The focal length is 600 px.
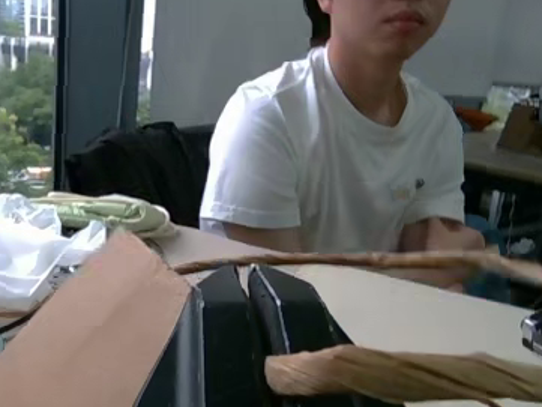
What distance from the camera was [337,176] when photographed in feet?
3.03

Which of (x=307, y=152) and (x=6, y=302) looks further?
(x=307, y=152)

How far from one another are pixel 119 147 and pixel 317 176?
0.34 meters

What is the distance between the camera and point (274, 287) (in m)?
0.08

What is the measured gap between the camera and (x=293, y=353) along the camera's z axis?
0.211 ft

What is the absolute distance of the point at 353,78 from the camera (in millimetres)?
906

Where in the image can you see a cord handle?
(440, 370)

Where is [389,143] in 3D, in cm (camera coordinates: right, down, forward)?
(18.1, -9.1, 95.9)

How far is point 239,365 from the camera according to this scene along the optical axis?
0.06 meters

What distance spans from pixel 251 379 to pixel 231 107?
34.44 inches

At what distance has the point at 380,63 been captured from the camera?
34.98 inches

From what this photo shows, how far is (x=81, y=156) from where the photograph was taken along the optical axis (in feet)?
3.02

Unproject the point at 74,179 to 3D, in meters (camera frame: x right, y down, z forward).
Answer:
(-0.322, -0.040, 0.946)

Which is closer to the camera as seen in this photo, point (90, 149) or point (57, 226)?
point (57, 226)

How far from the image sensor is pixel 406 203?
3.264ft

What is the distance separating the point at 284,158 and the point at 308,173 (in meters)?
0.05

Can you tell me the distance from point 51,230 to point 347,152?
1.551 ft
